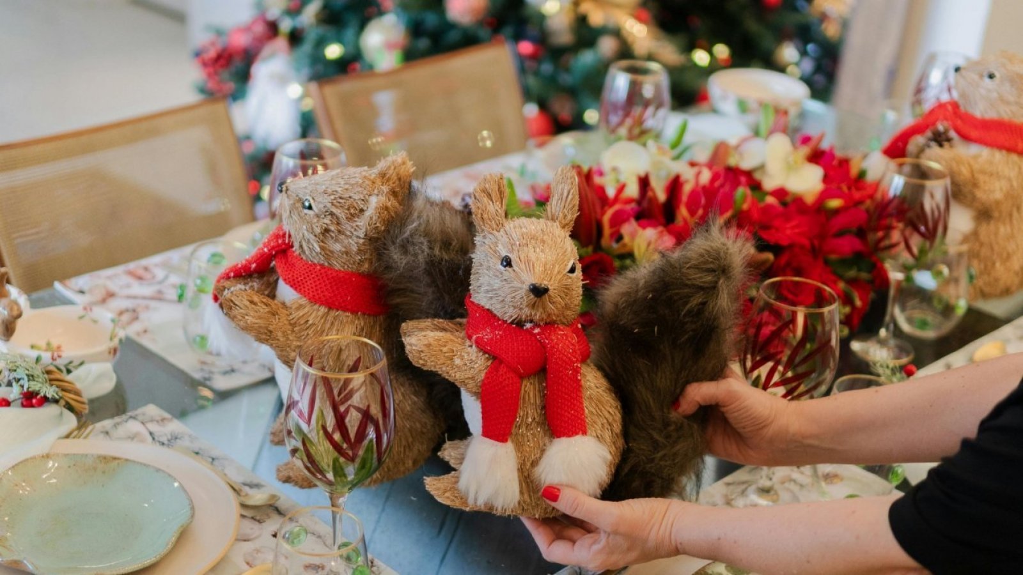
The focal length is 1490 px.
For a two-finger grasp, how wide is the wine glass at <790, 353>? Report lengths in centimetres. Roughly 9.9 centimetres.
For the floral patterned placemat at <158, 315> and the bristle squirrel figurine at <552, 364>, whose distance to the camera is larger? The floral patterned placemat, I'd say.
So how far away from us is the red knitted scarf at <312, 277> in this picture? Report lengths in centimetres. Approximately 143.2 centimetres.
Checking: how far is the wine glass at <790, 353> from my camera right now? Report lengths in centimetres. The camera is 155.0 centimetres from the wine glass at <790, 353>.
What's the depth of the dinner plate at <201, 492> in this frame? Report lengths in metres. Estimated at 1.431 metres.
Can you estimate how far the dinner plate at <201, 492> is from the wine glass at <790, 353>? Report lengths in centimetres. It comes to 61.4 centimetres.
